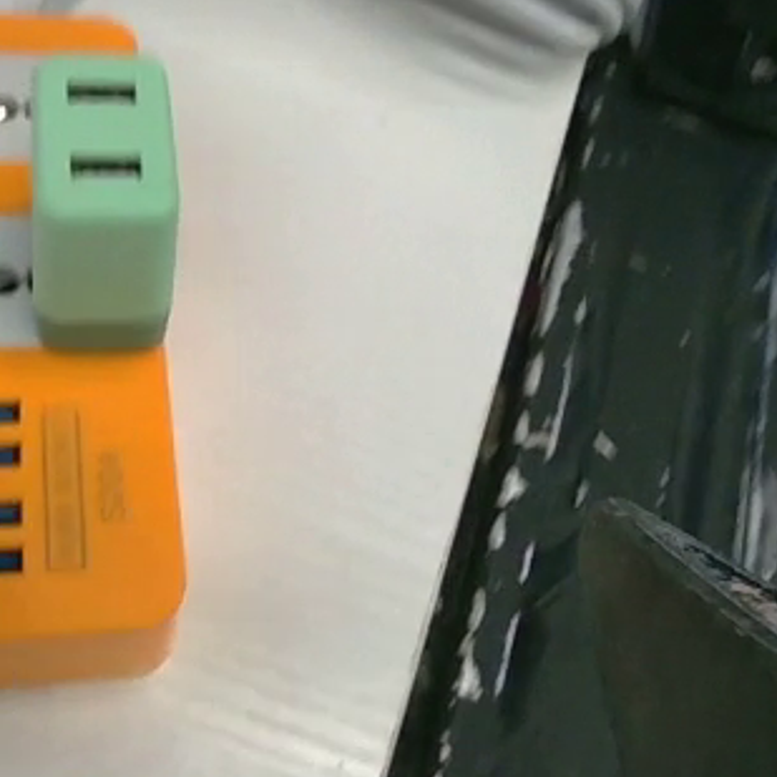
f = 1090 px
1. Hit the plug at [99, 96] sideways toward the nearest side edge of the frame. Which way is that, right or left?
Left
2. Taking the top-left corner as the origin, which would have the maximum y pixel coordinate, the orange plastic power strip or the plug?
The orange plastic power strip
